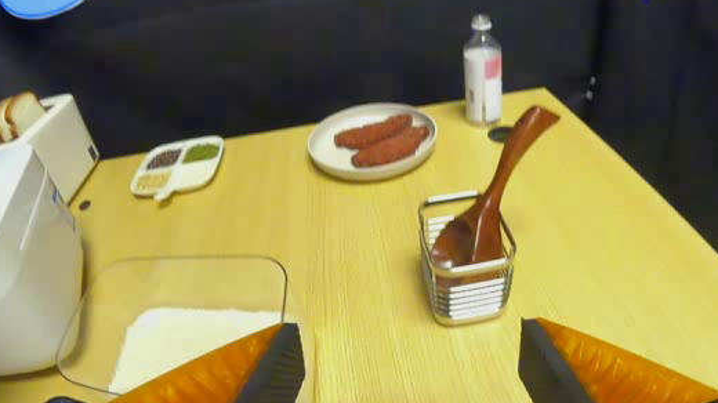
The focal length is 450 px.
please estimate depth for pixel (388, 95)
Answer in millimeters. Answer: 906mm.
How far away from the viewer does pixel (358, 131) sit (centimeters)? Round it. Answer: 73cm.
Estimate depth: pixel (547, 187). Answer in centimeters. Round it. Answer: 55cm.
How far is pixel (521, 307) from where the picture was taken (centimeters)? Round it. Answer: 41cm.
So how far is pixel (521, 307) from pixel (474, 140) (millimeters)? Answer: 354mm.
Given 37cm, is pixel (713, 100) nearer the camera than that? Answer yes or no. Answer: No.
